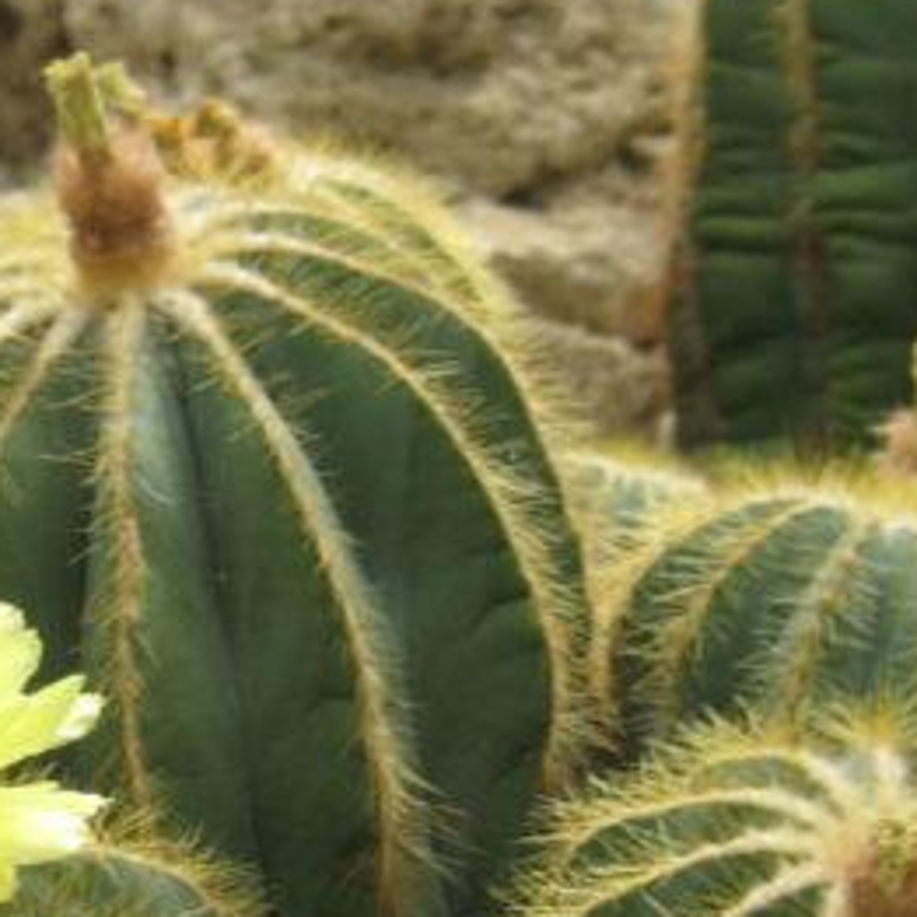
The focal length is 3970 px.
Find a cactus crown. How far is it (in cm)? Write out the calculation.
Location: (110, 180)
Edges: (82, 54), (134, 288)
Size in pixels = sqrt((134 - 82)**2 + (288 - 54)**2) = 240 px
Actual size ~ 2.7 cm
Depth = focal length * actual size / size in pixels = 3970 * 2.7 / 240 = 44.7 cm
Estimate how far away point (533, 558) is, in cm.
46.5
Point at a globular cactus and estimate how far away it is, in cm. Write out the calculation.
Location: (250, 516)
Edges: (54, 75), (474, 901)
Size in pixels = sqrt((474 - 54)**2 + (901 - 75)**2) = 927 px
Actual size ~ 10.6 cm
Depth = focal length * actual size / size in pixels = 3970 * 10.6 / 927 = 45.4 cm
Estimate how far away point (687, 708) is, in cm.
49.4
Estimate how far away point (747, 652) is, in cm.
48.7
